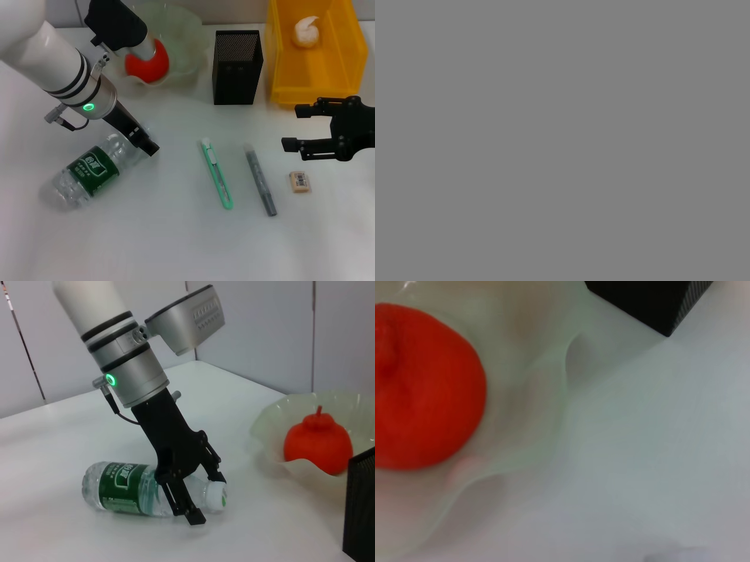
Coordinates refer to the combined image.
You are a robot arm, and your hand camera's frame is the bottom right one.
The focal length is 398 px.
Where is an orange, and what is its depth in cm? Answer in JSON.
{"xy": [421, 385], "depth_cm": 18.8}
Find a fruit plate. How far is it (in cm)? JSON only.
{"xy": [540, 378], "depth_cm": 21.0}
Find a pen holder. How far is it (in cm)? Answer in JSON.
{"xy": [650, 281], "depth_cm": 21.7}
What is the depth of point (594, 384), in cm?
24.6
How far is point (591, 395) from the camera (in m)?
0.24
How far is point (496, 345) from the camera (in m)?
0.25
